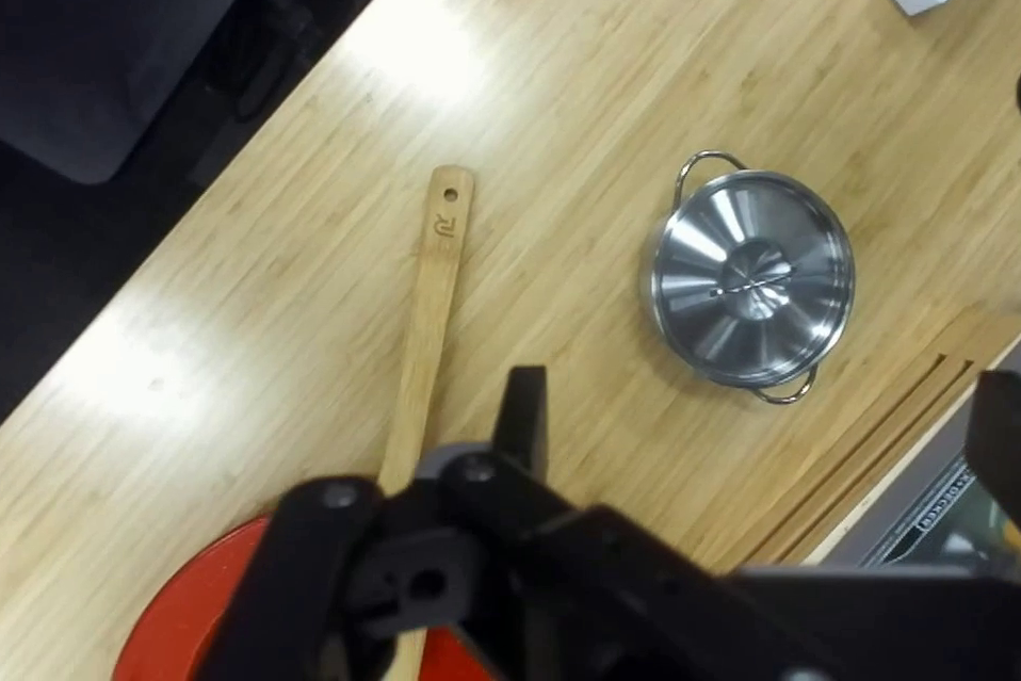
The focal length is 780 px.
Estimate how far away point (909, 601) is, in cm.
9.2
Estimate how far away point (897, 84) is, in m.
0.505
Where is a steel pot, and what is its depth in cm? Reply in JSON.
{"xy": [749, 274], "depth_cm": 42.8}
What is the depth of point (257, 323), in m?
0.424
